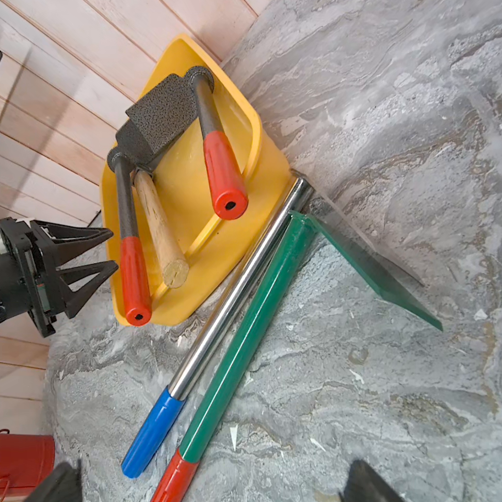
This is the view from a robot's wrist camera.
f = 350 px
Measured at the fingertips, my distance to the wooden handle seen at (x=173, y=262) is 21.8 cm.
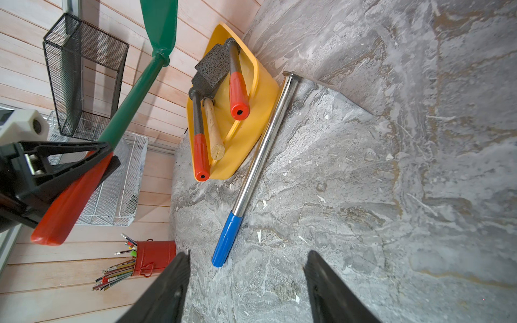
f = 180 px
Measured at the fingertips, my distance to the blue-handled steel rod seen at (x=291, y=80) is 25.7 cm.
